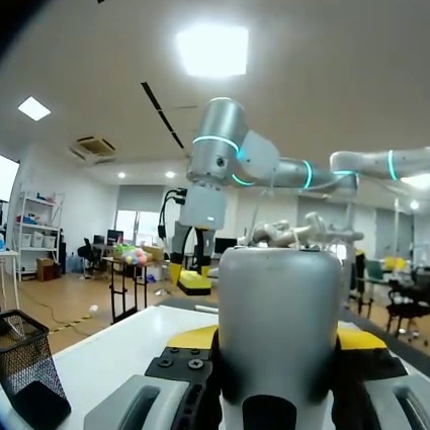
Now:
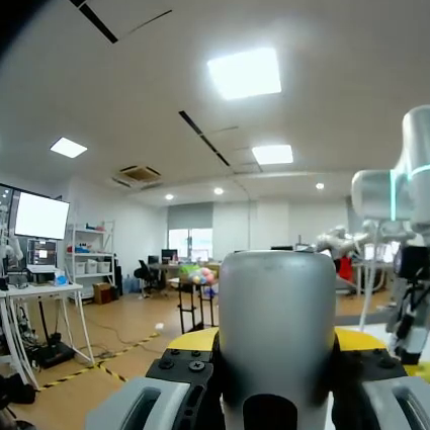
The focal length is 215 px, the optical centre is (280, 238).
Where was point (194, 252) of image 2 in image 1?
[139, 236]
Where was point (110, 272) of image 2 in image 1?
[55, 248]
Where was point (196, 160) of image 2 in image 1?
[152, 138]
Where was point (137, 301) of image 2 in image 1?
[78, 281]
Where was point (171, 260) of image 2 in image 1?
[116, 242]
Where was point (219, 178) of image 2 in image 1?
[171, 160]
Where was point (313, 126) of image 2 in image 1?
[273, 116]
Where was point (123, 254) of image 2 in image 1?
[70, 230]
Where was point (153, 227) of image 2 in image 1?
[102, 205]
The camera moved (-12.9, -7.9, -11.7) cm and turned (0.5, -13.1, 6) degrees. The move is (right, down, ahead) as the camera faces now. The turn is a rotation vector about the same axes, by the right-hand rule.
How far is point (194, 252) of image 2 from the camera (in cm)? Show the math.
Same point in image 1: (139, 236)
Lens distortion: too large to triangulate
Depth by eye ~ 512.4 cm
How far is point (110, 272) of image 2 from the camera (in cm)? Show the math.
Same point in image 1: (55, 248)
Lens distortion: too large to triangulate
Depth by eye ~ 353.5 cm
